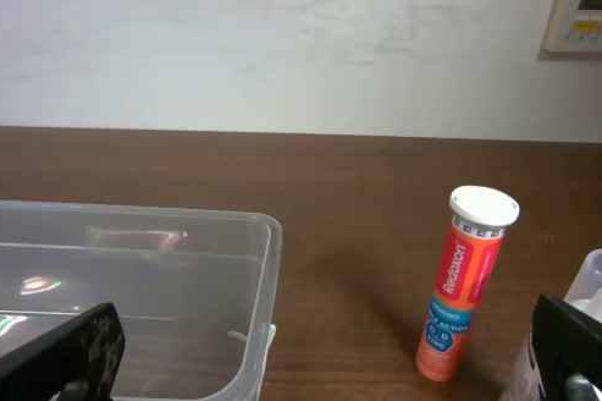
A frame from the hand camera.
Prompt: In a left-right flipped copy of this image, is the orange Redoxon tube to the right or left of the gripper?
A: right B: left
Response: B

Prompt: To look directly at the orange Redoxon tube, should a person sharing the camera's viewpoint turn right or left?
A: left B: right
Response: B

